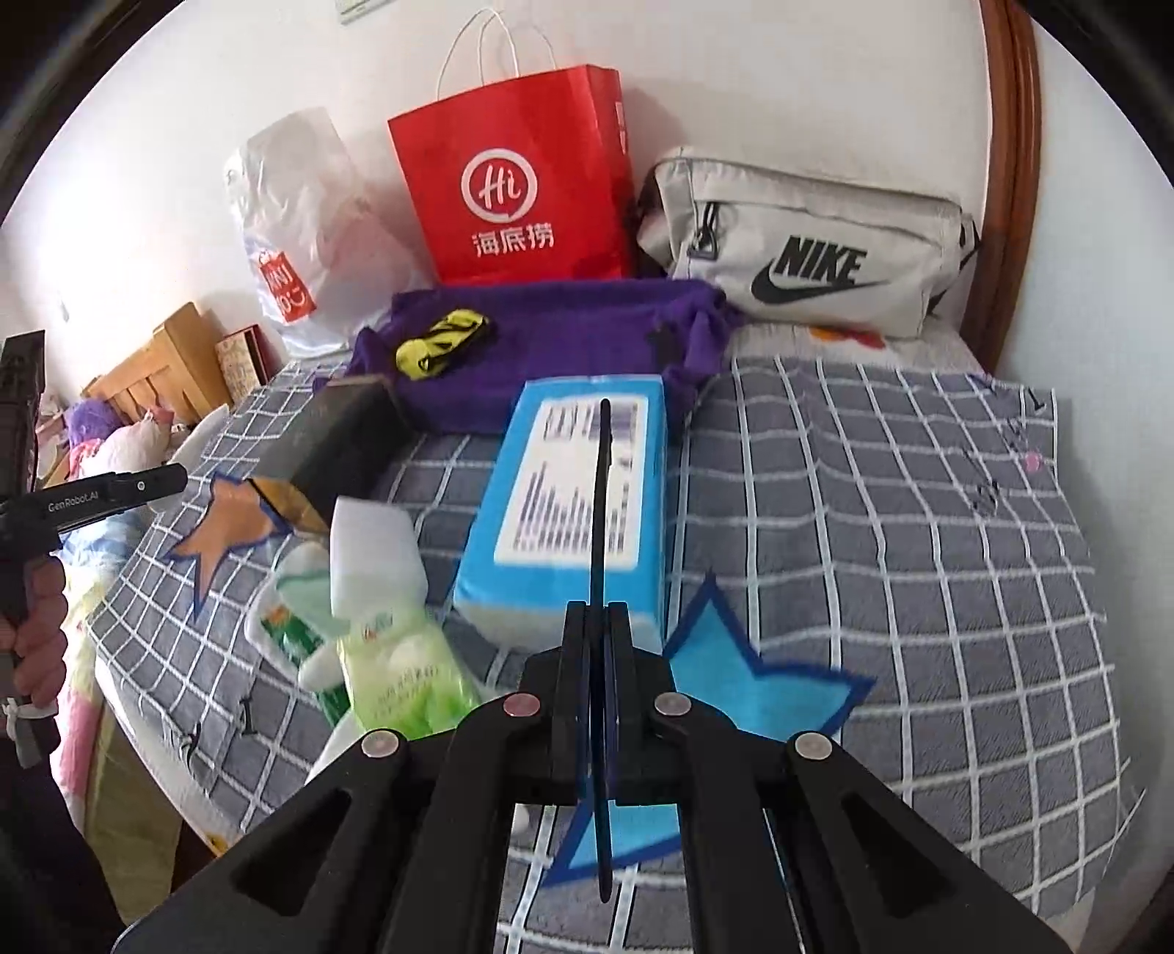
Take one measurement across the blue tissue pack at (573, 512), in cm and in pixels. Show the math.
Actual size ≈ 9.0 cm
Edges: (478, 511), (663, 514)
Apparent size = √((663 − 478)² + (514 − 511)²) = 185 px
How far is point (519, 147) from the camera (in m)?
0.34
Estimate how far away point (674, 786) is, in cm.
6.5
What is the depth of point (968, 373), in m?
0.33
